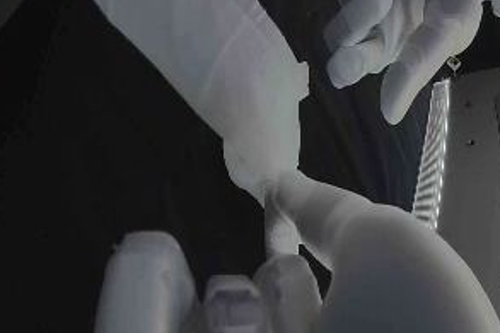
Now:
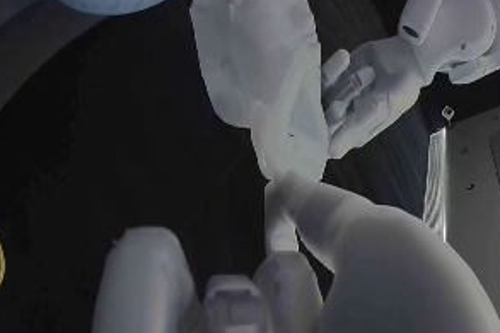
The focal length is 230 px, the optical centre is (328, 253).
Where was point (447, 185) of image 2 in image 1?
[448, 138]
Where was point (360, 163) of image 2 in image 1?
[358, 106]
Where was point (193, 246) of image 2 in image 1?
[175, 194]
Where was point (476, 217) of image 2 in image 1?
[475, 176]
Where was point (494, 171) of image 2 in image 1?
[496, 132]
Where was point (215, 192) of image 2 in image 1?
[199, 134]
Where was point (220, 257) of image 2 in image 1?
[205, 203]
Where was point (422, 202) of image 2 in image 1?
[420, 152]
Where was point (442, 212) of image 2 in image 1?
[440, 166]
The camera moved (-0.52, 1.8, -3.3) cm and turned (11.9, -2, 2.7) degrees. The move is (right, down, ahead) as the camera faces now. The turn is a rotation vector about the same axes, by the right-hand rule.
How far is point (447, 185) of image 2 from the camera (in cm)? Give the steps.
Match in image 1: (448, 138)
Lens distortion: too large to triangulate
Depth ≈ 206.8 cm
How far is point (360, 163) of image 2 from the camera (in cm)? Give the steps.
Match in image 1: (358, 106)
Lens distortion: too large to triangulate
Depth ≈ 125.0 cm
